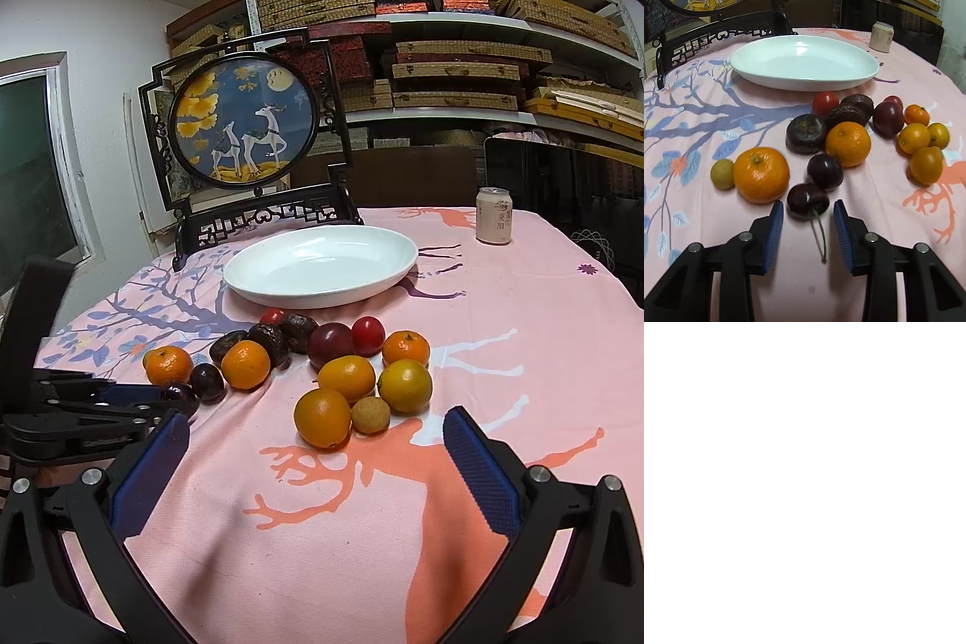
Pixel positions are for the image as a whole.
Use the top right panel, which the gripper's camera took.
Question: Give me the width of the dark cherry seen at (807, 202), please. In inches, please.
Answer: Somewhere near 1.2 inches.

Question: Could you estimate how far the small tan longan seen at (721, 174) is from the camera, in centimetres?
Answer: Somewhere near 12.9 centimetres.

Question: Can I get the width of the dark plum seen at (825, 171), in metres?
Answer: Looks like 0.026 metres.

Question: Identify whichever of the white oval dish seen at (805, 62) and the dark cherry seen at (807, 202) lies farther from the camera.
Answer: The white oval dish is the more distant one.

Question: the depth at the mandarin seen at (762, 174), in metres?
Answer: Around 0.118 metres.

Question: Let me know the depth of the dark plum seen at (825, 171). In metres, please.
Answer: Depth: 0.130 metres.

